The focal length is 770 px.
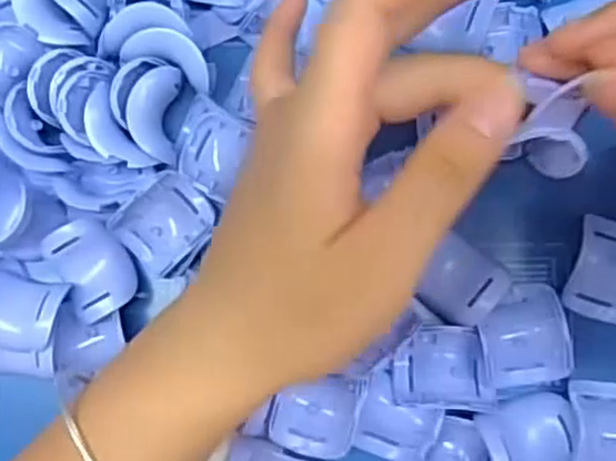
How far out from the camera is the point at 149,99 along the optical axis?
0.289m

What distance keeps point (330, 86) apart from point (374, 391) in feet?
0.473

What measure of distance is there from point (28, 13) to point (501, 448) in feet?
0.778

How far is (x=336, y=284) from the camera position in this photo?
0.203 meters

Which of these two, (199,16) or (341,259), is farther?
(199,16)

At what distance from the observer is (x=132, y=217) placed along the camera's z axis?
29.8 centimetres

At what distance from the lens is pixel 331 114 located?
200mm

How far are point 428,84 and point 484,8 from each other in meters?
0.090

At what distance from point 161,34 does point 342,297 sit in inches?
5.48

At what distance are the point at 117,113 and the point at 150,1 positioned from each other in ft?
0.150

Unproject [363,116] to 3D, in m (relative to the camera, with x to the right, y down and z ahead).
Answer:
(0.014, -0.031, 0.207)

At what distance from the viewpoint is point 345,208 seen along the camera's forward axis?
0.676 ft

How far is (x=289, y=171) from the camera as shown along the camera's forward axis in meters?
0.205

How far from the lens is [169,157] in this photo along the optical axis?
0.296 meters

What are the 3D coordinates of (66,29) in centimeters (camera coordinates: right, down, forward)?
(-9.5, -7.9, 29.0)

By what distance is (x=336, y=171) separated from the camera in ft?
0.665

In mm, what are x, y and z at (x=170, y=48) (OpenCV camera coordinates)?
(-53, -70, 288)

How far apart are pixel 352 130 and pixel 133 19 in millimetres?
129

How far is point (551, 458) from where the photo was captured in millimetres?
291

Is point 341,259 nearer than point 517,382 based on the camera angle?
Yes
